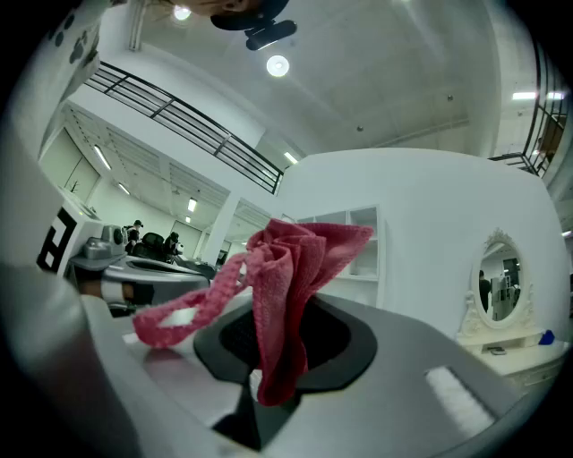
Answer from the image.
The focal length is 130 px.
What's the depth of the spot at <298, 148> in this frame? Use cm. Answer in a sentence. From the lens, the spot at <298, 148> is about 377.8 cm away.
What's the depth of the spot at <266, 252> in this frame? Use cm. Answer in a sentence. From the lens, the spot at <266, 252> is about 8.7 cm away.
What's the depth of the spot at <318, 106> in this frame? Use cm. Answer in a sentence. From the lens, the spot at <318, 106> is about 308.0 cm away.
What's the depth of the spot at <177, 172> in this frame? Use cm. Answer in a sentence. From the lens, the spot at <177, 172> is about 241.7 cm away.
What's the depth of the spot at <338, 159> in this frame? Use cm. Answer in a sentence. From the lens, the spot at <338, 159> is about 200.2 cm away.
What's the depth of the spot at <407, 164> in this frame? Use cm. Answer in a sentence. From the lens, the spot at <407, 164> is about 113.4 cm away.
